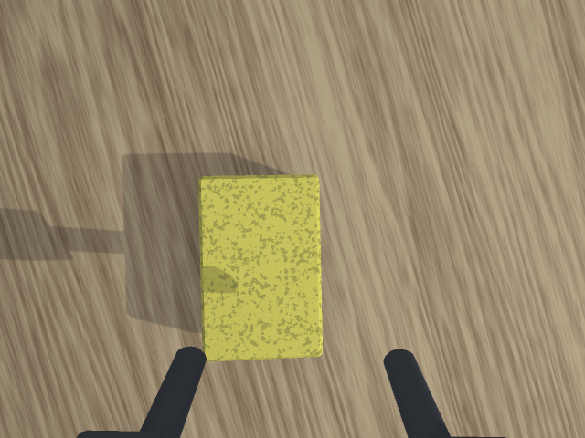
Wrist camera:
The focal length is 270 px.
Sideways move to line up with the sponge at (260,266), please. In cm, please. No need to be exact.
2 centimeters to the left.

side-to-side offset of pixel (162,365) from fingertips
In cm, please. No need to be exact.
8 centimeters to the left.

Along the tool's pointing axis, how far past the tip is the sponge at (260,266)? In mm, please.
45 millimeters.

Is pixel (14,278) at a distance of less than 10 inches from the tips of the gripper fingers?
Yes.

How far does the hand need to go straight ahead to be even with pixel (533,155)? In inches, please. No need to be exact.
4 inches.

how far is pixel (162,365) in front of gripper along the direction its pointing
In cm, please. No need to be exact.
4 centimeters.

